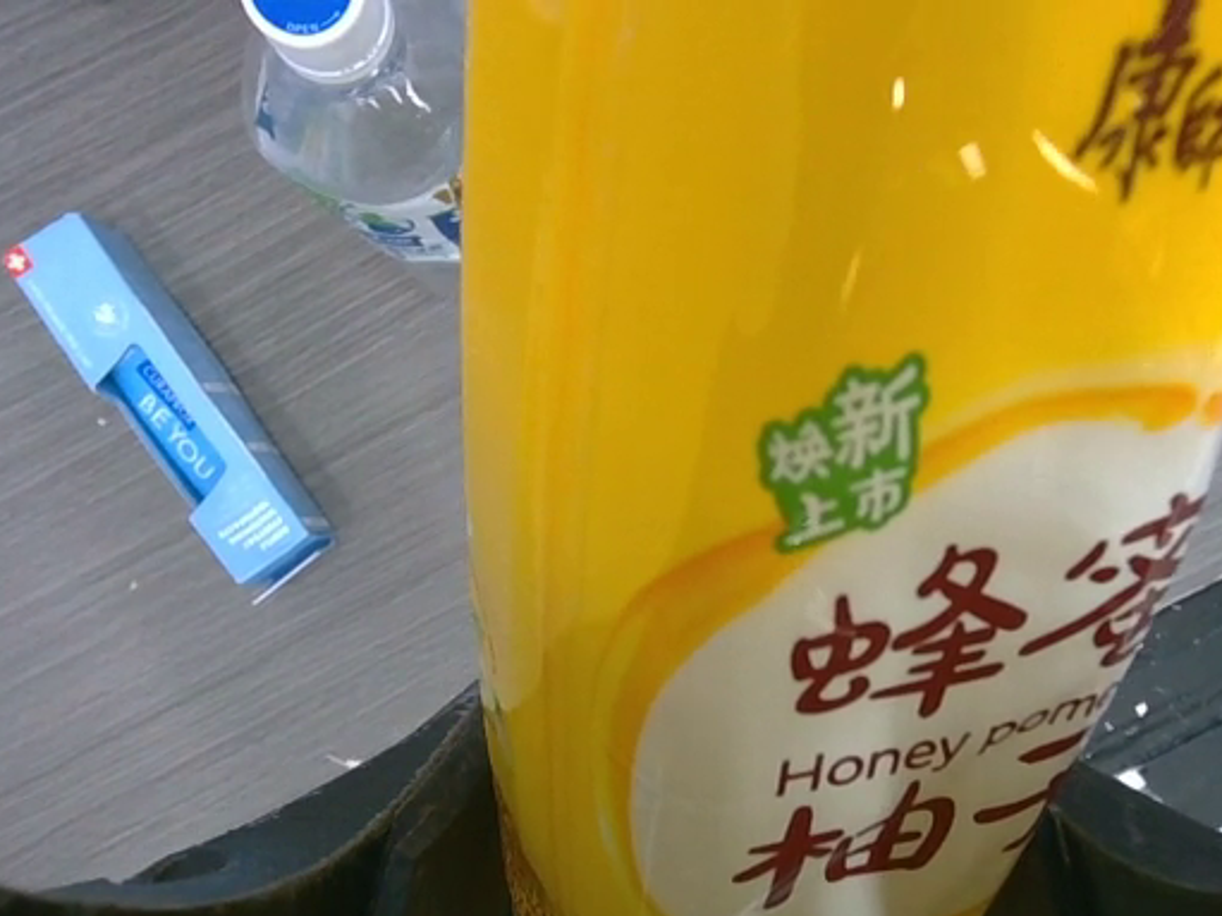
Query: Given that the bottle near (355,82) won't move, must the small blue box near (132,345) go left or right to reach it?
Result: Right
Query: Would getting the bottle to the small blue box near (132,345) involve moving it closer to the camera or farther from the camera?
Result: Farther
Query: To get the bottle to the small blue box near (132,345), which way does it have to go in the frame: down or up?
Result: Down
Query: Fingers open to 0.9 in. Is the small blue box near (132,345) too wide for them?
Result: Yep
